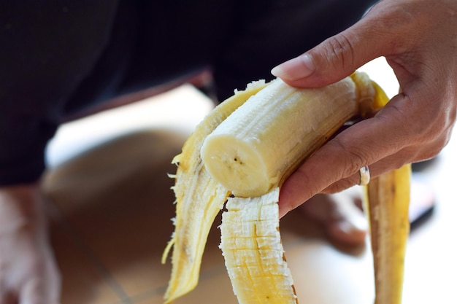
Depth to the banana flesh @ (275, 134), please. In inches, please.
16.4 in
